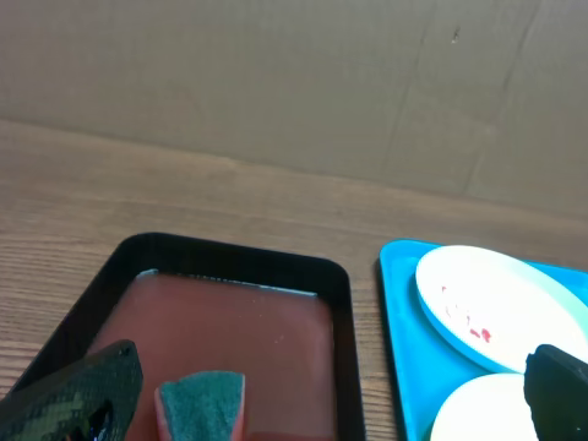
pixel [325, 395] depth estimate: 277 millimetres.
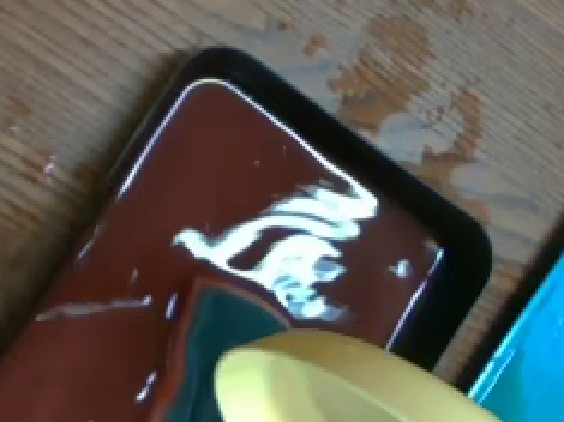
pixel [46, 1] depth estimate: 375 millimetres.
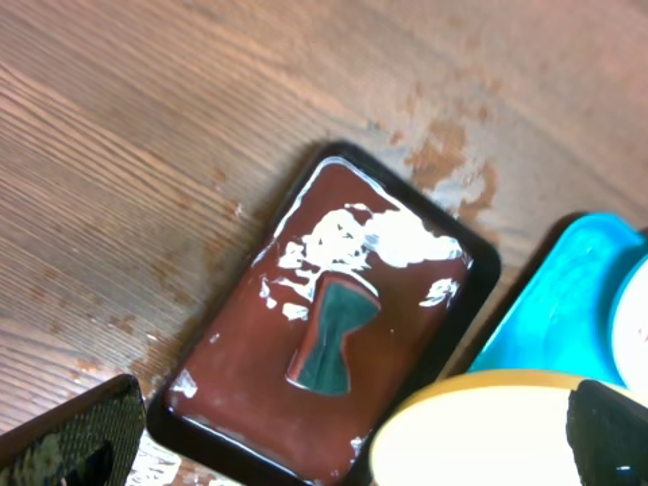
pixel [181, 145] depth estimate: 357 millimetres.
